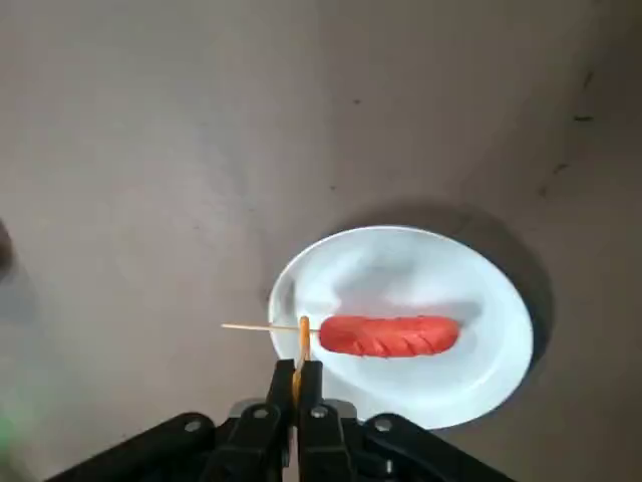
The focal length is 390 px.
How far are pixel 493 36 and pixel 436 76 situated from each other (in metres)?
0.03

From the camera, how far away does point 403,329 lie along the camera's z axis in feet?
0.87

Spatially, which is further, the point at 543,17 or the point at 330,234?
the point at 330,234

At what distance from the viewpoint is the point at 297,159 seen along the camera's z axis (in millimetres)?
251

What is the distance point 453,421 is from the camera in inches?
11.72

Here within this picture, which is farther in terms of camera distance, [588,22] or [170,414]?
[170,414]

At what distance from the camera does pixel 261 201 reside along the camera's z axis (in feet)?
0.90

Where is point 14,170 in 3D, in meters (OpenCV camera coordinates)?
(-0.256, -0.060, 0.320)

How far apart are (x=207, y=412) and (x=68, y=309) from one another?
6.96 inches

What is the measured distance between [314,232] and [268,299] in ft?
0.25

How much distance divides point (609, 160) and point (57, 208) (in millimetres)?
399

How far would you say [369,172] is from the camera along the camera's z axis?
243 millimetres

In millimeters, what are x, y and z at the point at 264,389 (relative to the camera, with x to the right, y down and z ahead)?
(-55, 139, 369)

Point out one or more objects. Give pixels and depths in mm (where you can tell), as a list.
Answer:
- small red sausage [389,334]: 265 mm
- brush [303,346]: 178 mm
- thin pale skewer stick [260,327]

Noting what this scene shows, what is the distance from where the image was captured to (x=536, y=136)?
21.0cm

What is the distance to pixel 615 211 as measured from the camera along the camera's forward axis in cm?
21.6

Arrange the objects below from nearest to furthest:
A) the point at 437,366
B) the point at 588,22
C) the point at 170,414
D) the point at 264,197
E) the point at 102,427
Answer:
the point at 588,22
the point at 264,197
the point at 437,366
the point at 170,414
the point at 102,427

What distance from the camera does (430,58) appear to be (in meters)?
0.20
